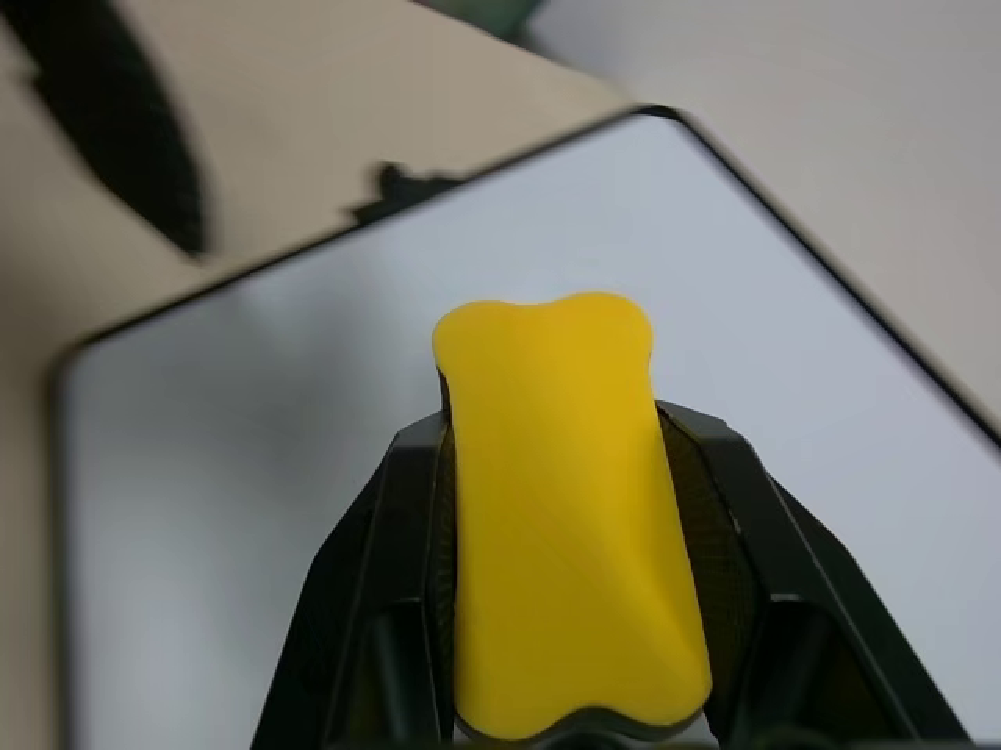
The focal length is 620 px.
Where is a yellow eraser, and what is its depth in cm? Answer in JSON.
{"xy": [579, 617], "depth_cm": 7.3}
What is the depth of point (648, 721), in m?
0.07
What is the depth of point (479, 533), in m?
0.08
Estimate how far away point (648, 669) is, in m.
0.07
